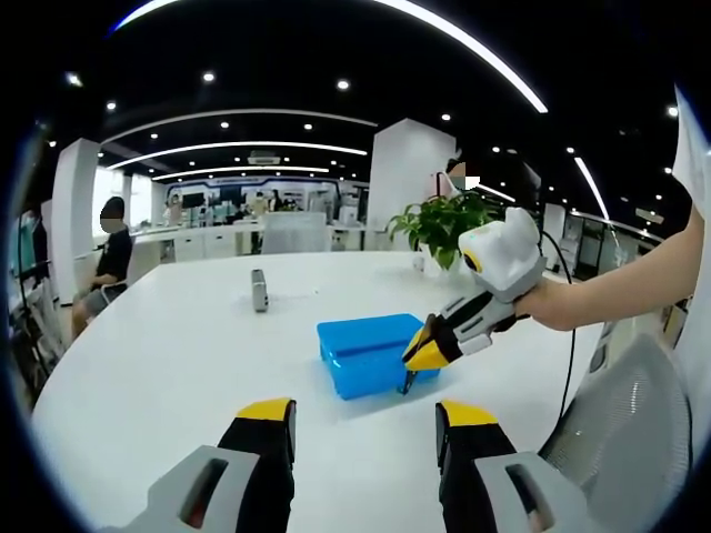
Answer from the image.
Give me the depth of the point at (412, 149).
2989 millimetres
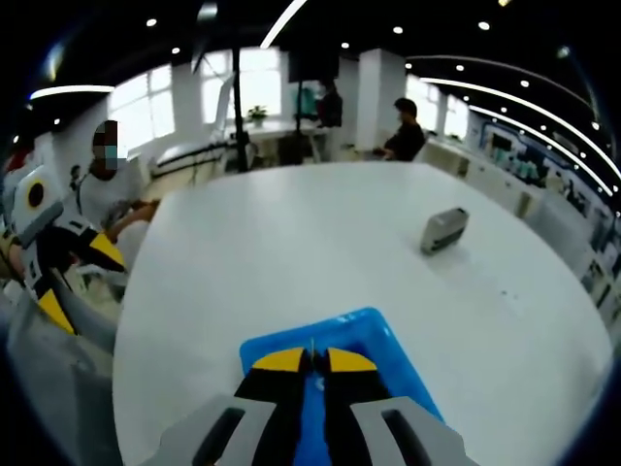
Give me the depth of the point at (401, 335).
206 millimetres
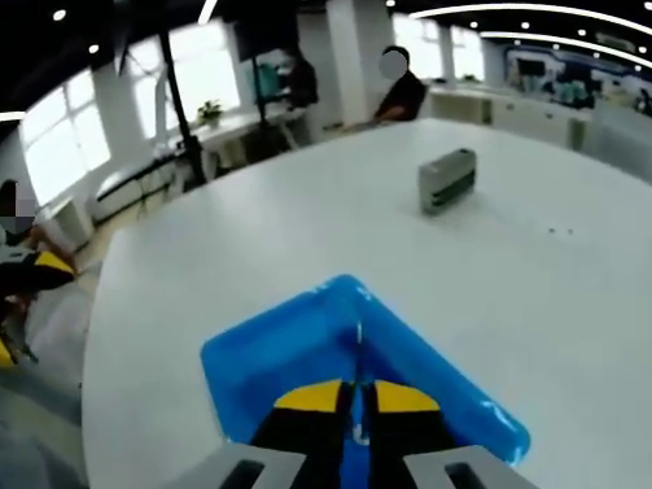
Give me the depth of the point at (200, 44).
2818 millimetres
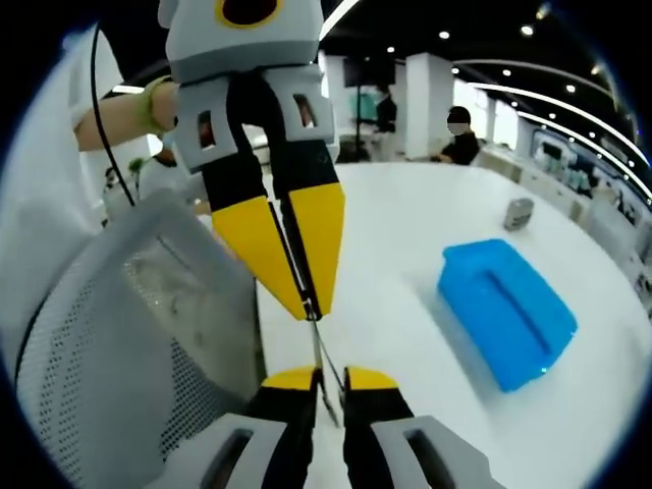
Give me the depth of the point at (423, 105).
2694 millimetres
